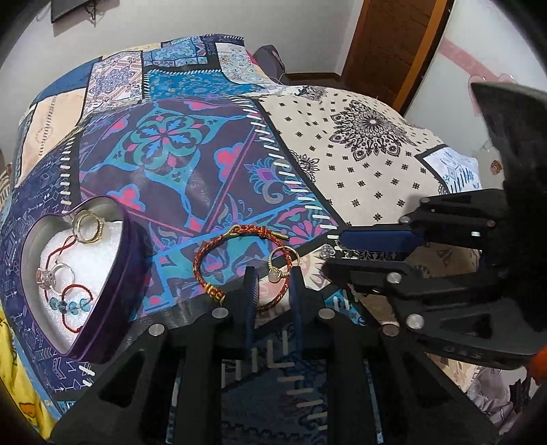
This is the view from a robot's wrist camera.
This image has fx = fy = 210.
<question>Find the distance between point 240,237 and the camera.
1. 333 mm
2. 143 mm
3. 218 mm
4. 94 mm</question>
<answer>2</answer>
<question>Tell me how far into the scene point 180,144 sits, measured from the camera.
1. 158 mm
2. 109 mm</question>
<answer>1</answer>
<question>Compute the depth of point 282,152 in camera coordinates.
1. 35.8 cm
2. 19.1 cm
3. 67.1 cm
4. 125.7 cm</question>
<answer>2</answer>
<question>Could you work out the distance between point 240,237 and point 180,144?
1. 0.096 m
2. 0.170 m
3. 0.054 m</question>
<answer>1</answer>
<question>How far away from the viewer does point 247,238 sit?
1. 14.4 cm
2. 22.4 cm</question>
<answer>1</answer>
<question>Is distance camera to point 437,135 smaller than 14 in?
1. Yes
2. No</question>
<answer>2</answer>
